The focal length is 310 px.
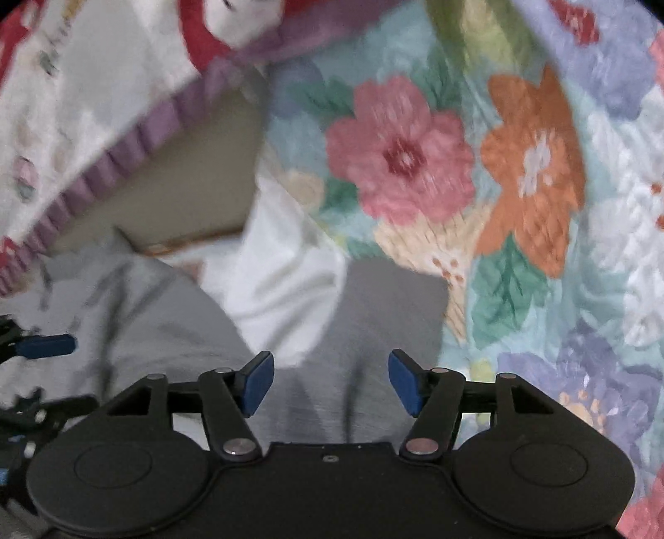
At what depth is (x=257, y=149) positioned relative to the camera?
29.9 centimetres

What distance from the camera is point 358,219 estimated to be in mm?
330

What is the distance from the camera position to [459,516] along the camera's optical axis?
0.04 m

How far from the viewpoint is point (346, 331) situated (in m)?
0.27

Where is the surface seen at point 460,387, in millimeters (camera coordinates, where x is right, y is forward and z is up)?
(39, 83, -28)

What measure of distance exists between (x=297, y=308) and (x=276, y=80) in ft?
0.71

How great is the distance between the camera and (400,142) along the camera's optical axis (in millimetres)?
269

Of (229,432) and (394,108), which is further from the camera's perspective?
(394,108)

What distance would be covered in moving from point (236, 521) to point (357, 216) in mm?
317

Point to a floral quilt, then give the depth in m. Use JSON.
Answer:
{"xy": [415, 166], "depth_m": 0.280}

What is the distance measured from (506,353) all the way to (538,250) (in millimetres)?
78

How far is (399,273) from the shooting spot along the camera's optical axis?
0.29 m

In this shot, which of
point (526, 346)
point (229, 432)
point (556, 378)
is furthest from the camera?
point (526, 346)

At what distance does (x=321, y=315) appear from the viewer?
283 millimetres

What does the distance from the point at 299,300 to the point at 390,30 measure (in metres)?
0.27

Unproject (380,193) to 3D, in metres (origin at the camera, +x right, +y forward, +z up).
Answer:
(0.053, 0.308, 0.101)

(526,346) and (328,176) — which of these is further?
(328,176)

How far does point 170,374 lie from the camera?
0.885 feet
